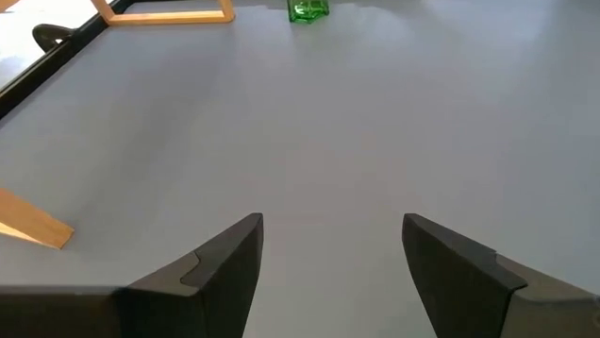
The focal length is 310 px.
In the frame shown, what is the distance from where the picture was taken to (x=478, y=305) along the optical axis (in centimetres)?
6.6

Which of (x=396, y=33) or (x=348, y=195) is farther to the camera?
(x=396, y=33)

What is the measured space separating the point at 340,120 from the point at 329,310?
0.177m

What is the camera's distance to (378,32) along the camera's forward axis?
0.385m

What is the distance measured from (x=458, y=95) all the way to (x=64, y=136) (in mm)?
444

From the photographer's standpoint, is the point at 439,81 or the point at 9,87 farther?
the point at 9,87

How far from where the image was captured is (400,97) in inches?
12.13

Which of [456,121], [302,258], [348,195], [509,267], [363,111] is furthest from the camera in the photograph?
[363,111]

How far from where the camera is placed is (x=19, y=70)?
47.2cm

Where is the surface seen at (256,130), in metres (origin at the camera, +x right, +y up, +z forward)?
(-0.045, 0.039, 0.315)

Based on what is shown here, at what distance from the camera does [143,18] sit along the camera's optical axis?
1.693 ft

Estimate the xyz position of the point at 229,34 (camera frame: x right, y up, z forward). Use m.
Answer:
(-0.103, 0.197, 0.449)

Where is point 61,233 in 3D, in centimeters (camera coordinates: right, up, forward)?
(-20.8, -5.6, 26.5)

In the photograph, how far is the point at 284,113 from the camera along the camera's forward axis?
324 mm

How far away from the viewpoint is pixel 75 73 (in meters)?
0.459

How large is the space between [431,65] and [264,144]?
0.659 feet

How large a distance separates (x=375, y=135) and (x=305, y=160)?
70 mm

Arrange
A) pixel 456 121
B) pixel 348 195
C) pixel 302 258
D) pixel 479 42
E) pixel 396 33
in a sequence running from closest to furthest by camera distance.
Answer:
pixel 302 258, pixel 348 195, pixel 456 121, pixel 479 42, pixel 396 33

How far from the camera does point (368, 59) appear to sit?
1.169 ft

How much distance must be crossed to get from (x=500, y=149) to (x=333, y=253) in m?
0.165

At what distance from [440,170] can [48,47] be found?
616mm

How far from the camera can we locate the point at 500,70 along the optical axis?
0.308 metres
